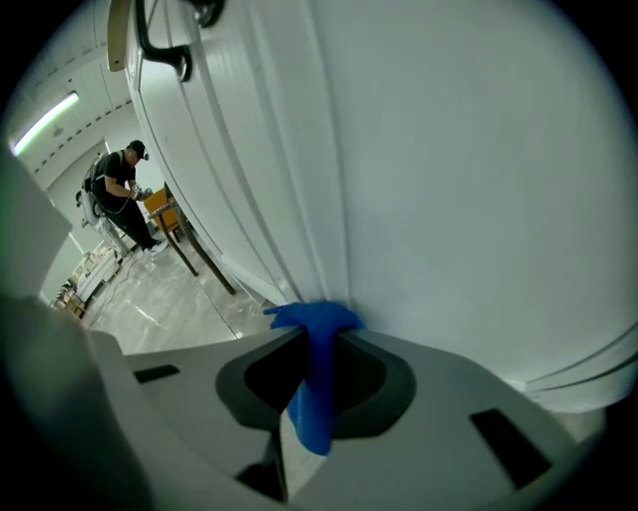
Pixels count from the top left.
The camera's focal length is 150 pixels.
How far does point (261, 260) lie from the point of view of this shot? Report lengths in millimetres. Just the number.
Answer:
149
What distance is there between point (339, 179) and the blue cloth located at (316, 371)? Report lengths in millimetres. Just the number.
Answer:
121
please estimate depth for point (351, 336)
Report lengths in millimetres. Just the number.
Answer:
85
What is the distance between point (336, 199) and point (404, 358), measured point to point? Report lengths in millimetres. Just the number.
Answer:
75
Is point (404, 358) set back farther from the camera than the blue cloth located at (316, 371)? Write 1 for yes and 0 for no.
Answer:
0
How far is point (256, 352) from where the picture was taken? Report lengths in millimetres. Just the number.
Answer:
61
Depth of point (339, 179) from the viewer? Report lengths in millimetres. Just the number.
Answer:
45
